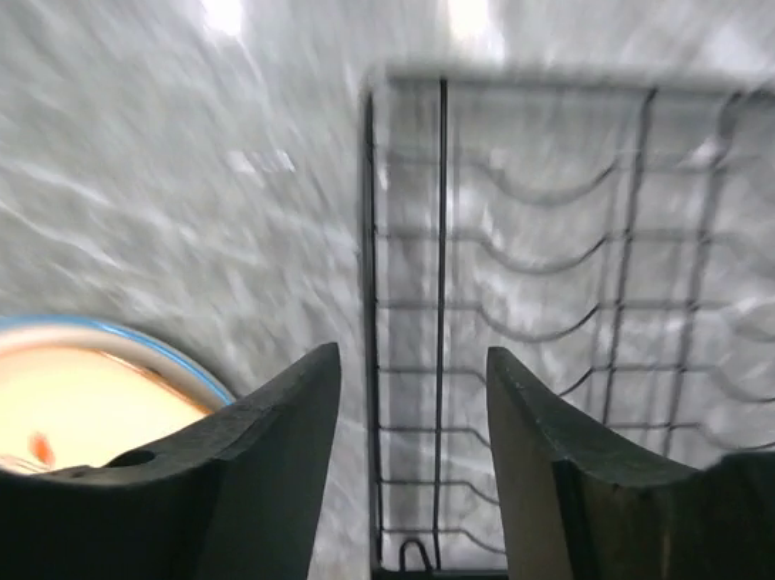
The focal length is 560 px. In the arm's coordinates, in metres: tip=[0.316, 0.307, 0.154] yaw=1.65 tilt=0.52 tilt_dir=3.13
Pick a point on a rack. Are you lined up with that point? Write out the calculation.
Rack: pixel (661, 242)
Going straight down, the gripper lands at: (408, 226)
Error right in the image ~ 0.132 m
Error up in the image ~ -0.010 m
Image right, in the arm's axes = (cos(yaw), sin(yaw)) = (cos(1.65), sin(1.65)) = (-0.079, 0.997)
Image up, in the arm's axes = (-sin(yaw), cos(yaw)) = (-0.997, -0.079)
Move = error right * image right + error up * image up = 0.132 * (-0.079, 0.997) + (-0.010) * (-0.997, -0.079) = (0.000, 0.132) m
Goal = tip + move = (0.316, 0.307) + (0.000, 0.132) = (0.316, 0.439) m
Length of the move = sqrt(0.000**2 + 0.132**2) = 0.132 m
Lined up (within 0.02 m)? 0.132 >= 0.02, so no
